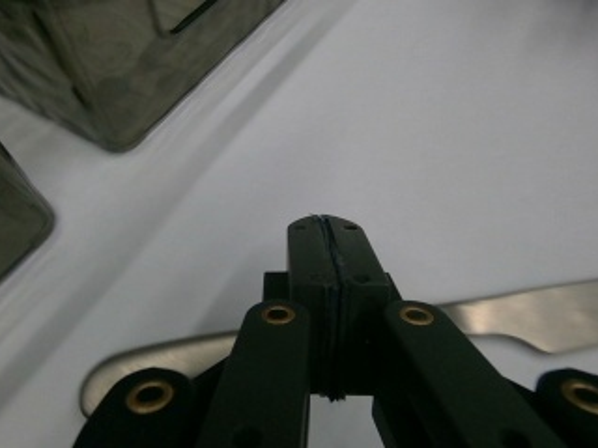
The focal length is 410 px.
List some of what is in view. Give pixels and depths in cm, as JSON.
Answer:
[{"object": "knife", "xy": [563, 312], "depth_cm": 13.5}]

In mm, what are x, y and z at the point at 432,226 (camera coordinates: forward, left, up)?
(152, -49, -1)

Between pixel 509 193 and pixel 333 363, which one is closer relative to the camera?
pixel 333 363

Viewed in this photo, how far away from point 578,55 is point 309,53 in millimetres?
138

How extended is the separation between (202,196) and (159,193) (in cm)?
1.7

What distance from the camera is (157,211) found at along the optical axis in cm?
14.9

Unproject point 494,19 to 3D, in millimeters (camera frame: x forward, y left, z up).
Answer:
(222, -106, 111)

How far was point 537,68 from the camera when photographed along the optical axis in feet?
0.668

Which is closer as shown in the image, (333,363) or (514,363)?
(333,363)

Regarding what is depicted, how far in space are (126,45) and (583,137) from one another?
19.0cm

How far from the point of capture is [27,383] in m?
0.116

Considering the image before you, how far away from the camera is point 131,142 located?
15.9 centimetres

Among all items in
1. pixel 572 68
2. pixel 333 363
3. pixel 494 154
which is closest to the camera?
pixel 333 363

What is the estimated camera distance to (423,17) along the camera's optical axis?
22.0 cm

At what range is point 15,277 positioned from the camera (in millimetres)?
133

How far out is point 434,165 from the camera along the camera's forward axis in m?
0.168

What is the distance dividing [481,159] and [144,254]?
5.45 inches

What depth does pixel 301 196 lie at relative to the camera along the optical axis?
156 mm
